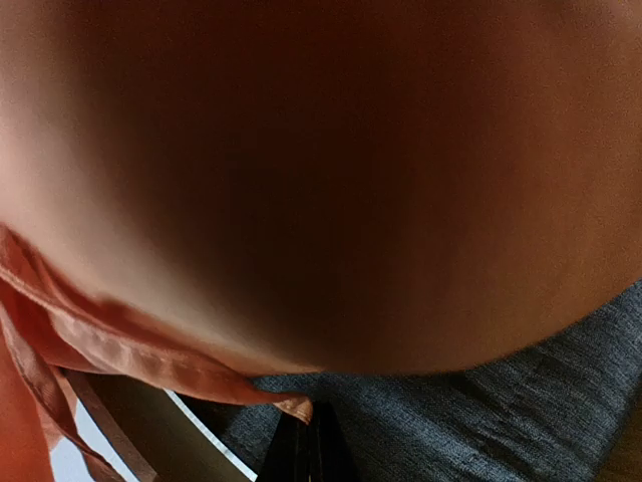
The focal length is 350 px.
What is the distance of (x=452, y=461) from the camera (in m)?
0.104

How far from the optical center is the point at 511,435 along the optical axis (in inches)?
3.92

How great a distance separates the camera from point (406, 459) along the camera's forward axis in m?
0.109

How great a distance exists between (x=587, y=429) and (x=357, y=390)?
0.311 feet

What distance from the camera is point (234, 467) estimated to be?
0.384 feet

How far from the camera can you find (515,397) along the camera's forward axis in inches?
4.19

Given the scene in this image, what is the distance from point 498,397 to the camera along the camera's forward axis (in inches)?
4.29

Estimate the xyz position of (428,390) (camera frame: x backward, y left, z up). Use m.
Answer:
(-0.118, -0.044, -0.056)

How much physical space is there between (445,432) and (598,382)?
0.064 meters

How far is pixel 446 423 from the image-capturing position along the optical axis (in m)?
0.110

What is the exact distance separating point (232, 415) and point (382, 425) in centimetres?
6.0

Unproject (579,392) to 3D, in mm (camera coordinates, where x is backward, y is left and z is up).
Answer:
(-95, -101, -57)

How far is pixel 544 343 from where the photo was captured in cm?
11.1

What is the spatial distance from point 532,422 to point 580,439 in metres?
0.023

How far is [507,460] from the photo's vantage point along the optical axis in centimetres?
9.5

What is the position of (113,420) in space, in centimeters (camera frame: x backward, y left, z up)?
(-9.7, 7.1, -6.3)

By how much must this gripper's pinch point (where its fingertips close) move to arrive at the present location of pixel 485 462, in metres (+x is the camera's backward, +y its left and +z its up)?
(-0.005, -0.063, -0.029)

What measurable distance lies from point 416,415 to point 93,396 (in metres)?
0.121

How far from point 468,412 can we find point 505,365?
0.90 inches
